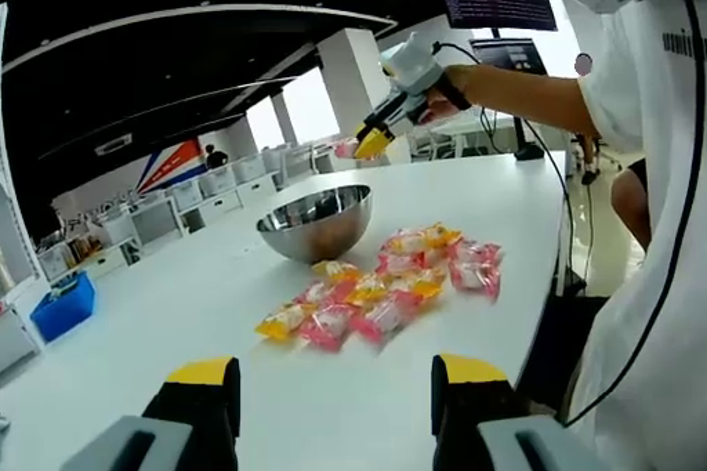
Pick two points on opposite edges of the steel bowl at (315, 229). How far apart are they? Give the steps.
Real span ≈ 16.2 cm
Opposite edges: (265, 242), (370, 212)
Apparent span = √((370 - 265)² + (242 - 212)²) = 109 px
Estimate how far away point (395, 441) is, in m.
0.153
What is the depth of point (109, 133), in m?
4.407
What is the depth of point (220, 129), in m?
6.003
